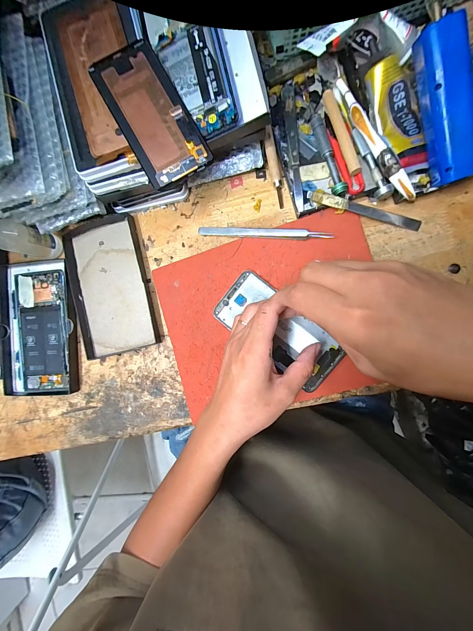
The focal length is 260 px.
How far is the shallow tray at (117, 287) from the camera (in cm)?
33.4
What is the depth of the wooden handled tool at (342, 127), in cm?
28.2
